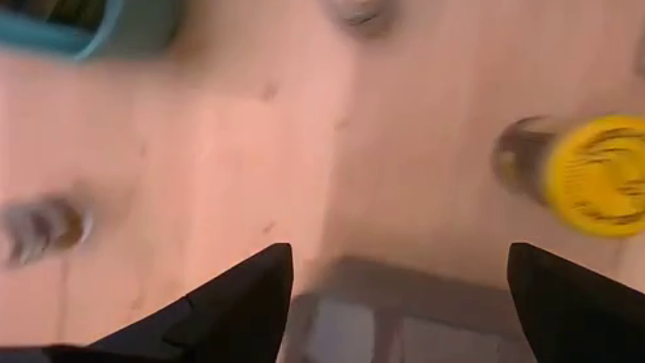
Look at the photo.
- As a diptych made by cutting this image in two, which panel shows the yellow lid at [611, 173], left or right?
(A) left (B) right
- (B) right
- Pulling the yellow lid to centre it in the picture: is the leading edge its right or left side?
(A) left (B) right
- (A) left
